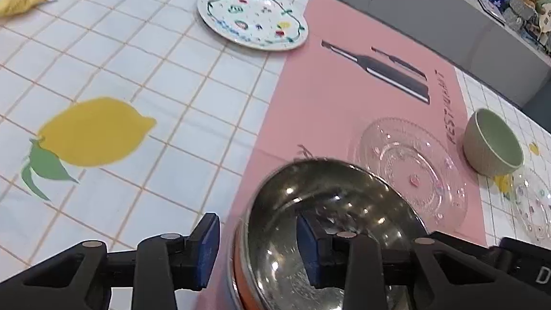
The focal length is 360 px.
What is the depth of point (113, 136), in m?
0.277
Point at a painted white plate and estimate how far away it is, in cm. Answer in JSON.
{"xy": [253, 17], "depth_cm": 43.3}
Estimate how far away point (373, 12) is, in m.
1.424
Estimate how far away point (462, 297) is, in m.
0.061
